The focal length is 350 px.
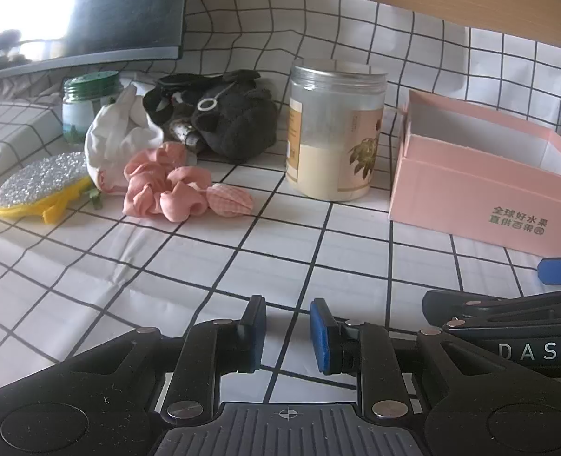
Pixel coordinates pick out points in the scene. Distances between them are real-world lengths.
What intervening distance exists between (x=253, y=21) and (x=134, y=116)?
23.3cm

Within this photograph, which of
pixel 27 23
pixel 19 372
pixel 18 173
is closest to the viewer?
pixel 19 372

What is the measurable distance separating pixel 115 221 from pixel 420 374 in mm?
229

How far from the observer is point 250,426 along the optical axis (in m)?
0.06

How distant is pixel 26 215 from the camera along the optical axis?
23.8 cm

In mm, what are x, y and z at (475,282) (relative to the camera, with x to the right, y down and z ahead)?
(126, 36, 199)

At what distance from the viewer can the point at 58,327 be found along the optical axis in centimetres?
15.4

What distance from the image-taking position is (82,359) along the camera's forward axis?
0.229 ft

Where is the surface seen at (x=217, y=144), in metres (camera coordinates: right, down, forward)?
(-0.057, -0.074, 0.301)

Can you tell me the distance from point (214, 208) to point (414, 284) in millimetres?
140

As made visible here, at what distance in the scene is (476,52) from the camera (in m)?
0.37

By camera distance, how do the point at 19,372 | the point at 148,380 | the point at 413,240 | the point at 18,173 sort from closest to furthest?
the point at 148,380 → the point at 19,372 → the point at 413,240 → the point at 18,173

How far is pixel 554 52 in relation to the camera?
296mm

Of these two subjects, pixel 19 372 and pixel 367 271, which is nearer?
pixel 19 372

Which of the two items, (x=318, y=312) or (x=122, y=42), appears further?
(x=122, y=42)

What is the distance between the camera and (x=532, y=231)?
211 millimetres

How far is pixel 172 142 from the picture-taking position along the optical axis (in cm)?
32.2

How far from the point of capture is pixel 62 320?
15.8 cm

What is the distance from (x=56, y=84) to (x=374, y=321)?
64.0 centimetres

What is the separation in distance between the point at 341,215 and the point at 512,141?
0.27m

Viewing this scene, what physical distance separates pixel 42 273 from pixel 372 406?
8.38 inches

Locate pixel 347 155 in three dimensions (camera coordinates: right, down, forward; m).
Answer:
(0.049, -0.054, 0.248)
